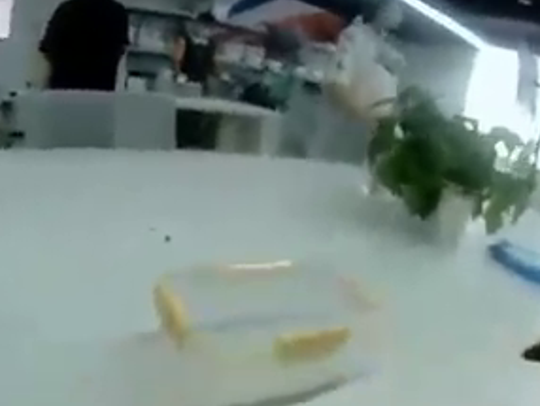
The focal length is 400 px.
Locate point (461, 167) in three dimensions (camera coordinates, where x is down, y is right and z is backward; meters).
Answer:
(-0.079, 0.379, -0.727)

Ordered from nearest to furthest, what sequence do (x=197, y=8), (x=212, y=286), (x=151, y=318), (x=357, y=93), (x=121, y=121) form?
(x=151, y=318)
(x=212, y=286)
(x=121, y=121)
(x=357, y=93)
(x=197, y=8)

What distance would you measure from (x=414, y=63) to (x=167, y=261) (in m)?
5.37

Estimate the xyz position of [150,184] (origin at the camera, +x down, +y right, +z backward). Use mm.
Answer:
(-43, -253, -825)

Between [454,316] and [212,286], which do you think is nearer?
[212,286]

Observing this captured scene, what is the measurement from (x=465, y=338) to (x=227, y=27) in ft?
15.28

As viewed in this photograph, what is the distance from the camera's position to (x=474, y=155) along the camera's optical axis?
72.8 centimetres

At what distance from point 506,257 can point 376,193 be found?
40.1 cm

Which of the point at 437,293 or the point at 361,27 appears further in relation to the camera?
the point at 361,27

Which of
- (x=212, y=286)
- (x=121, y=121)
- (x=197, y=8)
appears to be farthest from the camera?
(x=197, y=8)

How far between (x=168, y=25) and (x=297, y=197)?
407.5cm

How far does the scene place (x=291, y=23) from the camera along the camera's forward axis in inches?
180.93

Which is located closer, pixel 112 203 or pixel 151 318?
pixel 151 318

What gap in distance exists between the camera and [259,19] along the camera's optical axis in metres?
4.51

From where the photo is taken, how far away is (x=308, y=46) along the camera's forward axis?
4705mm

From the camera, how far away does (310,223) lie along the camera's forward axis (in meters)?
0.77

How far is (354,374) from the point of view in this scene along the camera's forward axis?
1.155 feet

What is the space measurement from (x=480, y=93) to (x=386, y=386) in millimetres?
5192

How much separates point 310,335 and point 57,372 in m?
0.21

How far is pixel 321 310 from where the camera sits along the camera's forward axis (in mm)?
453

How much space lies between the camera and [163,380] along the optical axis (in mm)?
297

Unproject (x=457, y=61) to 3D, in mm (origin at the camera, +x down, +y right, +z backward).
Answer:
(-1906, 2486, -4642)

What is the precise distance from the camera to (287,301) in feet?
1.48
